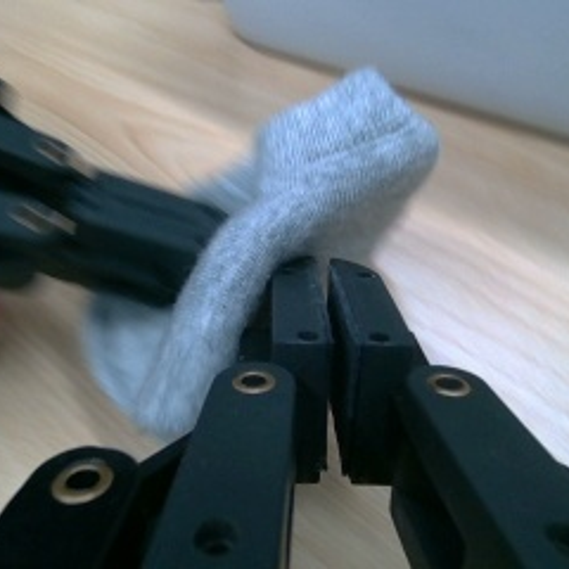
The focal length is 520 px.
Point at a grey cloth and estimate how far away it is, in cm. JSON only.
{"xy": [311, 197], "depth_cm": 9.2}
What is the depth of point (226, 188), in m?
0.117
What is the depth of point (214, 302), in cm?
9.3
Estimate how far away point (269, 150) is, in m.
0.098
